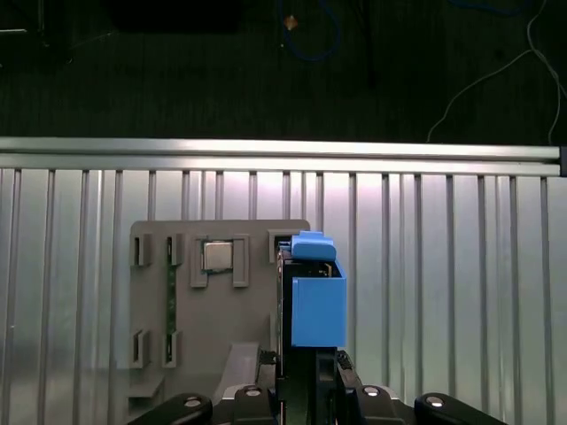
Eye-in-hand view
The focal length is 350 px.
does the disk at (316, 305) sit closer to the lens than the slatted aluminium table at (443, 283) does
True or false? true
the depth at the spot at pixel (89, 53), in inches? 47.9
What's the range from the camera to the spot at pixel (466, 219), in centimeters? 42.1
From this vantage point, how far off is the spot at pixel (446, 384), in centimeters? 40.9
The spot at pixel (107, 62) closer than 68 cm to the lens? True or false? false
